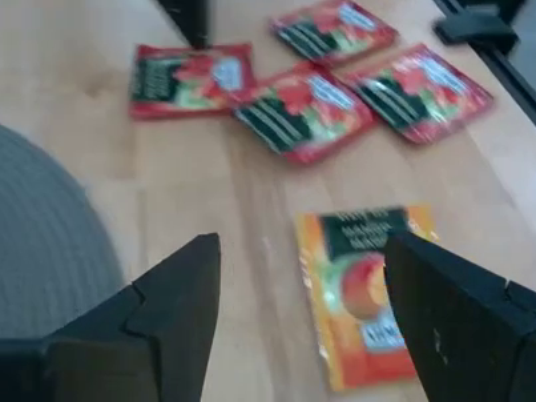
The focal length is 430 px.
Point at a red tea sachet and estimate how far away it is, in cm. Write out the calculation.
Location: (189, 81)
Edges: (131, 82), (254, 80)
Size in the image = √((254 − 131)² + (82 − 80)²) = 123 px
Actual size ≈ 7.4 cm
Distance from the camera = focal length × actual size / size in the image = 430 × 7.4 / 123 = 25.9 cm
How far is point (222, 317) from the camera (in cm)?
17.5
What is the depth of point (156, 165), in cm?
22.4
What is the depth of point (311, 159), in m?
0.226
